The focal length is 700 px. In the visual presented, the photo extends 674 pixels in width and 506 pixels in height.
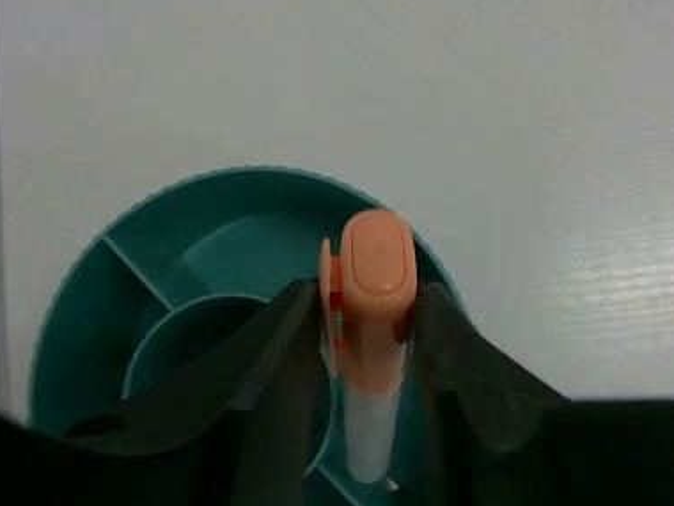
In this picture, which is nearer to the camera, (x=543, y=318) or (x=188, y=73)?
(x=543, y=318)

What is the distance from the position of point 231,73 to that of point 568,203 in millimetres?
173

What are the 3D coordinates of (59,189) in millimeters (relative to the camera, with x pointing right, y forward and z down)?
(-134, 346, -31)

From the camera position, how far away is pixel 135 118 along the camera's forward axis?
1.130 ft

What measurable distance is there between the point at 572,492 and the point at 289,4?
0.336 metres

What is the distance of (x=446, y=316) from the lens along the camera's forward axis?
11.8 cm

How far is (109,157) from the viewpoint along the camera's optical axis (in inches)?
13.54

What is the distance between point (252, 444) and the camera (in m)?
0.086

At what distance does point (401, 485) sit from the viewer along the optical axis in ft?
0.805

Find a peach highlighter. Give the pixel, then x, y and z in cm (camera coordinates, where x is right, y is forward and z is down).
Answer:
(373, 284), at (0.7, 13.1, 0.6)

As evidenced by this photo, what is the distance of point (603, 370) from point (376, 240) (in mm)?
205

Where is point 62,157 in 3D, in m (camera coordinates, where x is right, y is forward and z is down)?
(-0.133, 0.347, -0.047)

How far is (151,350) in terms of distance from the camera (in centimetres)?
21.1

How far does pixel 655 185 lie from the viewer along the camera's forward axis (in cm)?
30.6

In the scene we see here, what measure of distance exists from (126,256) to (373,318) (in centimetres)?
13.1

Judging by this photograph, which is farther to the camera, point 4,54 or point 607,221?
point 4,54

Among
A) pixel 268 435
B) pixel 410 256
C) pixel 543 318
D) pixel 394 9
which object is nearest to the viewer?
pixel 268 435

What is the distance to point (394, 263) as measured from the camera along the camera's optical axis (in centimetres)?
13.4
